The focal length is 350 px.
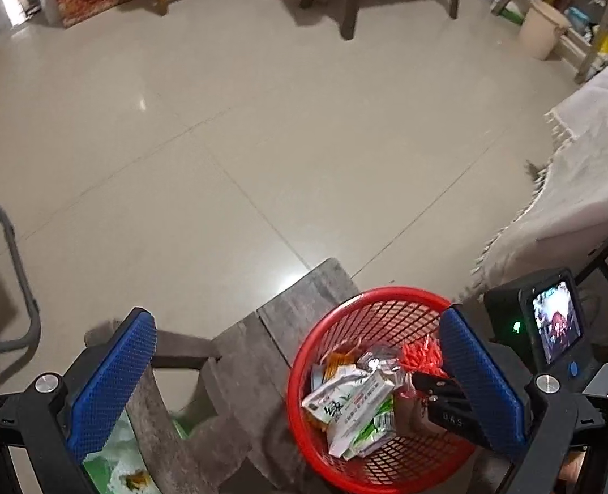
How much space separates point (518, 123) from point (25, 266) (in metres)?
1.72

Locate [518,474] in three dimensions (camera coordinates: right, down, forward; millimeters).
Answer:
(38, 43, 44)

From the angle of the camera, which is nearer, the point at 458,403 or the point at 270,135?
the point at 458,403

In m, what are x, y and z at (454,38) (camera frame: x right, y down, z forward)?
(0.726, -0.969, 1.329)

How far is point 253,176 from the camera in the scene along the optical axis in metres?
0.87

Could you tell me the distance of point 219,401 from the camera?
36.9cm

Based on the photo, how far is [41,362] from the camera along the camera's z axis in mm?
606

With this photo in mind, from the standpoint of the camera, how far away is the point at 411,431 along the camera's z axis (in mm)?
348

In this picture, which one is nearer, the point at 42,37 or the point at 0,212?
the point at 0,212

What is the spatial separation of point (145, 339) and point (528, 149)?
4.530ft

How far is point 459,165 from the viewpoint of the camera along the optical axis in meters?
0.99

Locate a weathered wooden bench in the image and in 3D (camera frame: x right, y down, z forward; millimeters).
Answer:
(241, 359), at (-84, 153, 451)

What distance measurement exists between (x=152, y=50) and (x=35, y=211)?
2.356 ft

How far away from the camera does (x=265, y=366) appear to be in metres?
0.45

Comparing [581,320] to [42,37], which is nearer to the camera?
[581,320]

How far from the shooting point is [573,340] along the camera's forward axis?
0.527 ft

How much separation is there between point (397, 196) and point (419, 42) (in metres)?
0.85

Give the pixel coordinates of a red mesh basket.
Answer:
[371, 294]

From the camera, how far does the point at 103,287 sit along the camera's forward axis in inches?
27.77
